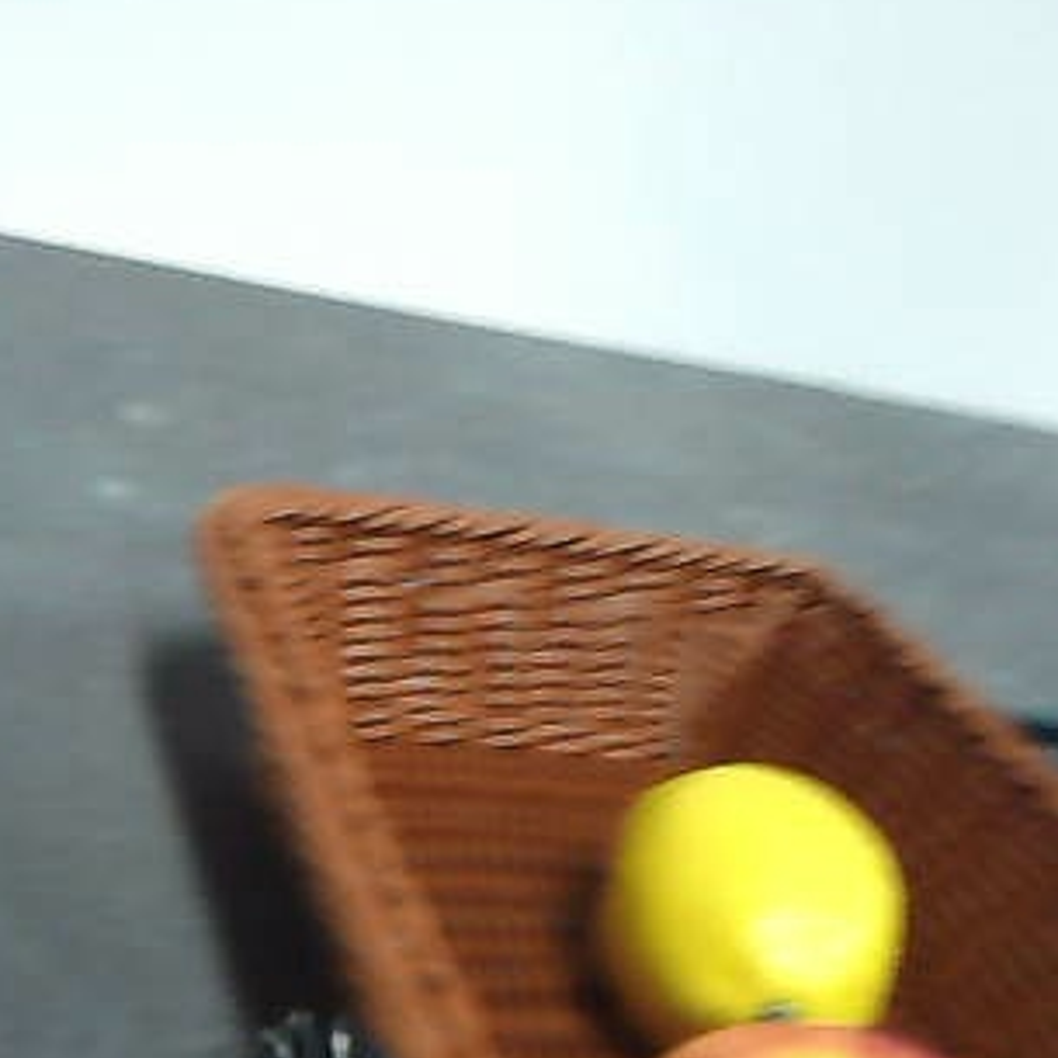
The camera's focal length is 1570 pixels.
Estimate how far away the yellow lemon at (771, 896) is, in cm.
30.9
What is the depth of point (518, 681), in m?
0.420
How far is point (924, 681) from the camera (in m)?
0.399
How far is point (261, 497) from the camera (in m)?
0.385
